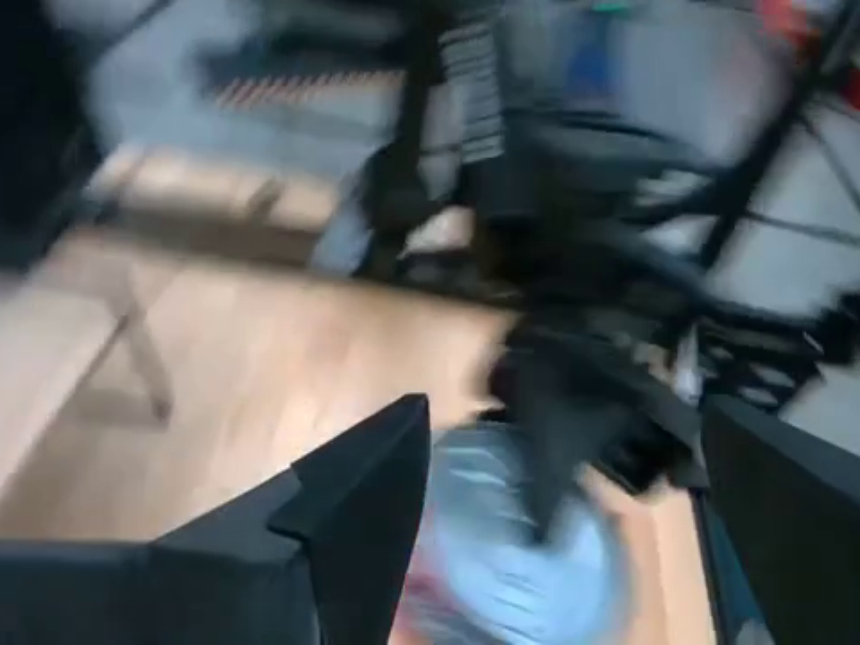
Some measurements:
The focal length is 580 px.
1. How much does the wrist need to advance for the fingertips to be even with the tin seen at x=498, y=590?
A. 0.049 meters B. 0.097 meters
A.
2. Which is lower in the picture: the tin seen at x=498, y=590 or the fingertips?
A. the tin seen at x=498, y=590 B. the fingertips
A.
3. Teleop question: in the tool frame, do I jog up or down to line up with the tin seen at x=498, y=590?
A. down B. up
A.
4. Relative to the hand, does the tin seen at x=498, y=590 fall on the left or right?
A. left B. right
A.
